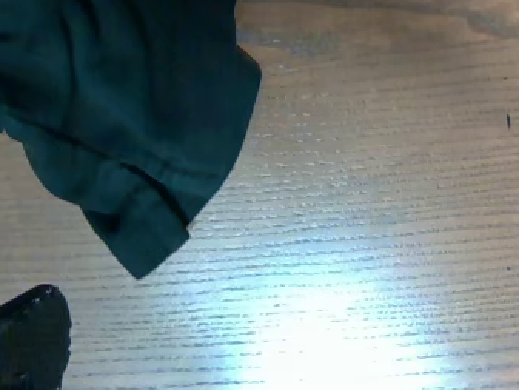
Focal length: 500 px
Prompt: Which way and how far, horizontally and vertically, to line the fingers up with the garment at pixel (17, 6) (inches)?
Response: 3.9 inches to the left and 1.3 inches up to line up with the garment.

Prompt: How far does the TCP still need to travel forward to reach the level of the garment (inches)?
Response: Something like 4.2 inches.

